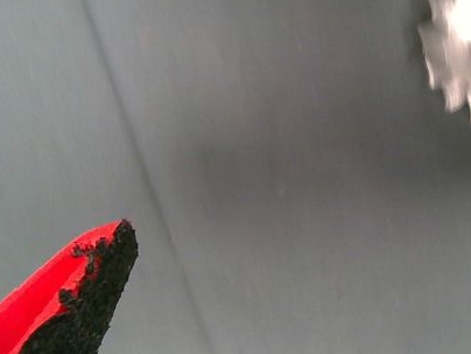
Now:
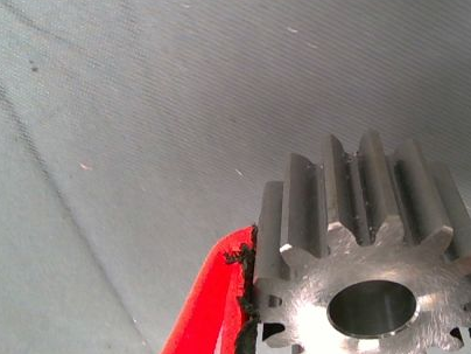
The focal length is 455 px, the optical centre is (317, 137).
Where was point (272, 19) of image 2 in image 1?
out of view
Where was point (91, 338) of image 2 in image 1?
hidden
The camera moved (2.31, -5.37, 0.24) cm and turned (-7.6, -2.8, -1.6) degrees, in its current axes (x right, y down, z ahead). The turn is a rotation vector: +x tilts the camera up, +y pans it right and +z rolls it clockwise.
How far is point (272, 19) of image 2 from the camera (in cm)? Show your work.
Same point in image 1: out of view, so can't triangulate
Estimated depth ≈ 10.5 cm
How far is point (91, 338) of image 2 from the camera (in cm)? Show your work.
Same point in image 1: hidden, so can't triangulate
Estimated depth ≈ 16.8 cm
